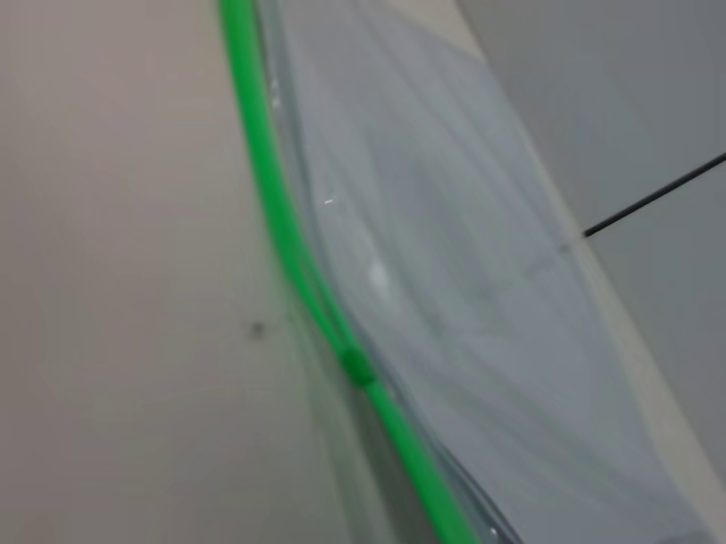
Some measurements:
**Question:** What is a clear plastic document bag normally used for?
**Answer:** Holding and protecting papers

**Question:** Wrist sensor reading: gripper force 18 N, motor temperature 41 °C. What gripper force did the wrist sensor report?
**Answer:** The wrist sensor reported a gripper force of 18 N.

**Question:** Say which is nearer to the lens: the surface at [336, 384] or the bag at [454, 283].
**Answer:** surface at [336, 384]

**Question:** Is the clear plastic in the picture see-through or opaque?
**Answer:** See-through

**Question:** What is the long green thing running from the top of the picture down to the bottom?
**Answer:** A plastic zipper

